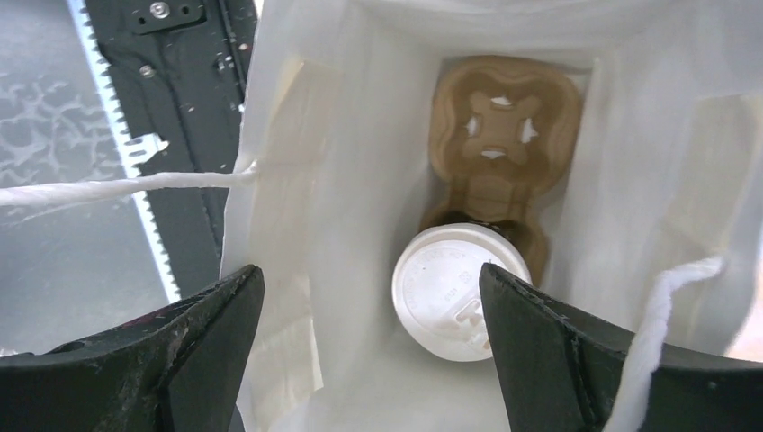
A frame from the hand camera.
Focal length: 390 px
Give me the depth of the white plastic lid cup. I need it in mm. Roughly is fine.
Roughly 239mm
